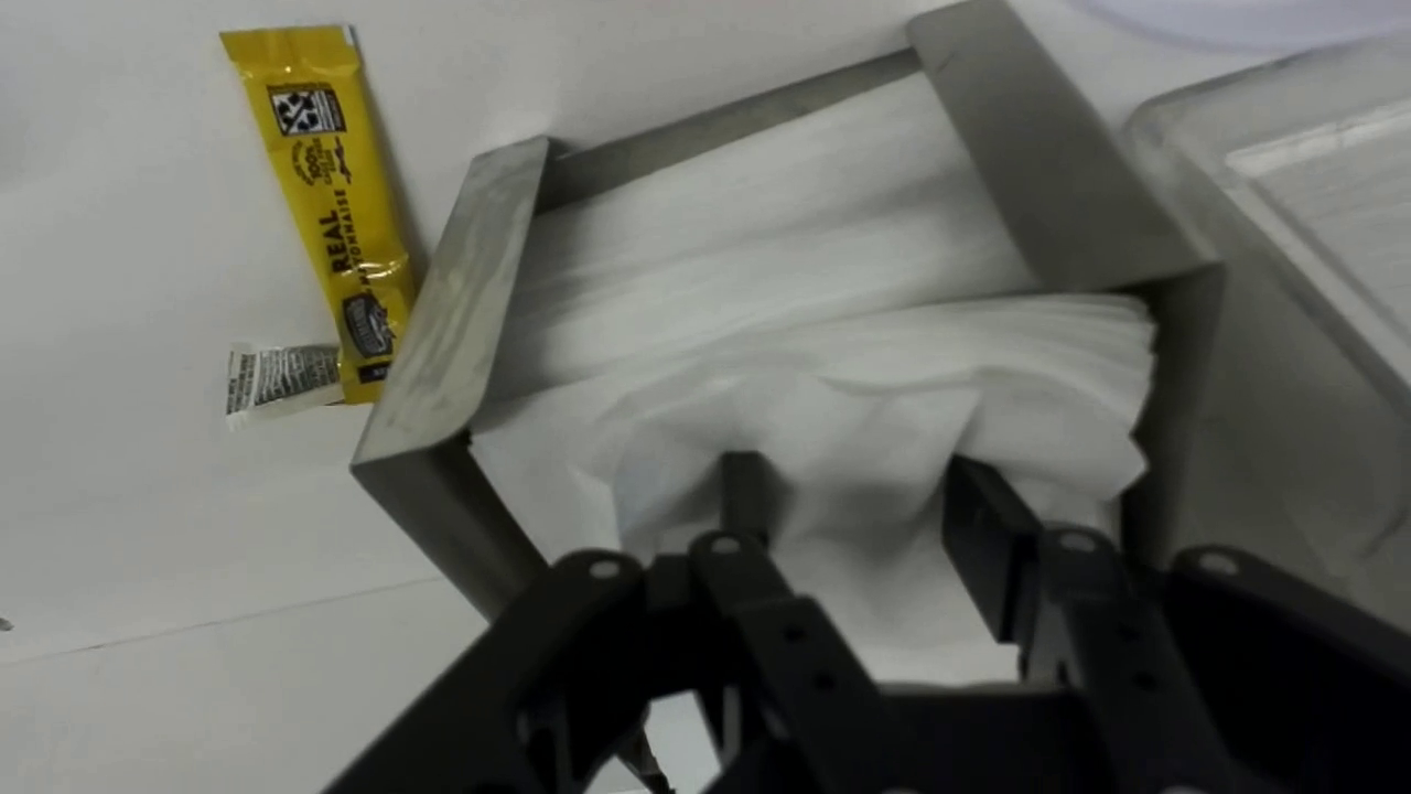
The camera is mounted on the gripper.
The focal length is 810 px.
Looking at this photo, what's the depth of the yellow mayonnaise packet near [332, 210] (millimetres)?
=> 215
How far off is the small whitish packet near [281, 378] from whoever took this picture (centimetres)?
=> 24.1
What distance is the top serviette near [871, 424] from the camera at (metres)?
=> 0.147
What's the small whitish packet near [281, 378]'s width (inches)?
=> 1.3
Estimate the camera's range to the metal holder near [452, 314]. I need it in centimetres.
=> 16.3
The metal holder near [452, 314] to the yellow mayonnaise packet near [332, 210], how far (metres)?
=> 0.079
